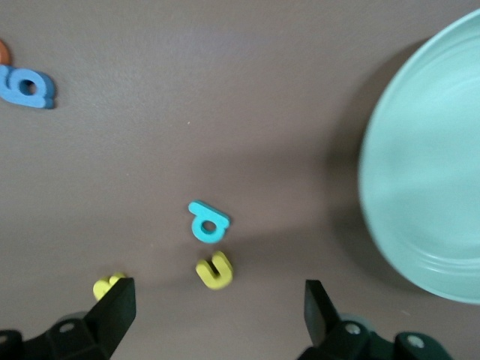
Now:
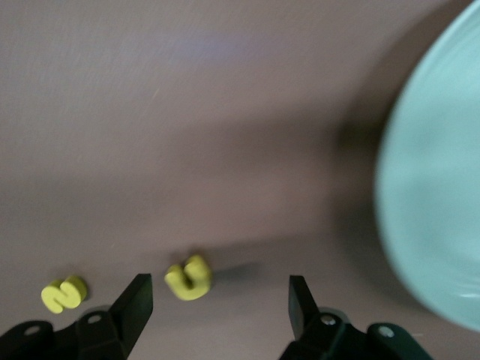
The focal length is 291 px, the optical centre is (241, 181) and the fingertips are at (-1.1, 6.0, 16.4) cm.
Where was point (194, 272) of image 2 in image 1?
[219, 263]
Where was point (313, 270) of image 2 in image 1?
[315, 260]
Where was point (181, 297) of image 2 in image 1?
[209, 285]
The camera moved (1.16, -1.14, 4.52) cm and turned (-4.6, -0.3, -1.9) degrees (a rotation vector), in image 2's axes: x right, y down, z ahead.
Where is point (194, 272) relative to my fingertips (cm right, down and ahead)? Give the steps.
Same point in image 1: (219, 263)
Lens distortion: small
With the camera's turn undone = (219, 263) rotated by (4.6, 0.3, 1.9) degrees = (219, 238)
Parallax in y = 238 - 272 = -34 px
Pixels from centre = 238 - 181 = 57 px
Depth = (focal length * move down - pixels from centre * move ahead) / parallax = (291 * (-1.14) - 57 * 4.52) / (-34) = (-331.74 - 257.64) / (-34) = -589.38 / (-34) = 17.3 cm
Right of the camera = (x - centre x) * depth / focal length = (194 - 241) * 17.3 / 291 = -2.8 cm
Down from the camera = (y - centre y) * depth / focal length = (272 - 181) * 17.3 / 291 = 5.4 cm
Offset = (right, down, depth) - fingertips = (-2.8, 5.4, 17.3) - (-1.1, 6.0, 16.4) = (-1.7, -0.6, 0.9) cm
Between the fingers? maybe
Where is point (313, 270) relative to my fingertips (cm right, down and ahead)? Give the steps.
Same point in image 1: (315, 260)
Lens distortion: small
With the camera's turn undone = (315, 260) rotated by (4.6, 0.3, 1.9) degrees = (313, 238)
Parallax in y = 238 - 270 = -32 px
Pixels from centre = 238 - 181 = 57 px
Depth = (focal length * move down - pixels from centre * move ahead) / parallax = (291 * (-1.14) - 57 * 4.52) / (-32) = (-331.74 - 257.64) / (-32) = -589.38 / (-32) = 18.4 cm
Right of the camera = (x - centre x) * depth / focal length = (313 - 241) * 18.4 / 291 = 4.6 cm
Down from the camera = (y - centre y) * depth / focal length = (270 - 181) * 18.4 / 291 = 5.6 cm
Offset = (right, down, depth) - fingertips = (4.6, 5.6, 18.4) - (-1.1, 6.0, 16.4) = (5.7, -0.4, 2.0) cm
Between the fingers? no
